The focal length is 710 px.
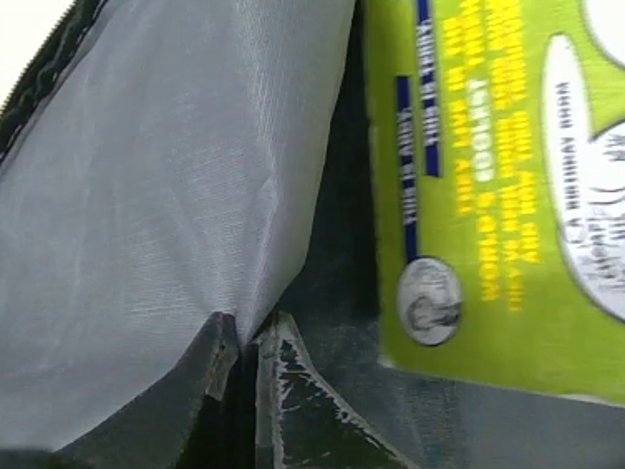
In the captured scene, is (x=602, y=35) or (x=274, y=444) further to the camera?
(x=602, y=35)

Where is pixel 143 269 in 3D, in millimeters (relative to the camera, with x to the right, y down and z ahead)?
(-41, 8, 172)

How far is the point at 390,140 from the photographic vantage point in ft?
0.56

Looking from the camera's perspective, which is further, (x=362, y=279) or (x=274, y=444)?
(x=362, y=279)

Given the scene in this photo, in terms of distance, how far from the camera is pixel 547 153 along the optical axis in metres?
0.14

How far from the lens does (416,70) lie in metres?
0.17

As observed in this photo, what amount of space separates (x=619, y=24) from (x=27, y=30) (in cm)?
22.6

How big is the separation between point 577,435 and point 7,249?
0.548 ft

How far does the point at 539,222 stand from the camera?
14.5 cm

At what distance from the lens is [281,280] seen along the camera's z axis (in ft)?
0.45

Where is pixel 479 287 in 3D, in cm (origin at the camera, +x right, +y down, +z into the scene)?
(3.6, 1.1, 15.4)

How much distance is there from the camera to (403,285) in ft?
0.55

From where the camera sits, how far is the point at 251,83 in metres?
0.15

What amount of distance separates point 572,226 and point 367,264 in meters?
0.05

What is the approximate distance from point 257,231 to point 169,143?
43mm

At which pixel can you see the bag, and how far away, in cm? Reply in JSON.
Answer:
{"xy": [161, 136], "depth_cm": 17.4}

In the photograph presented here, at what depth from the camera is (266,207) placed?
0.14 metres
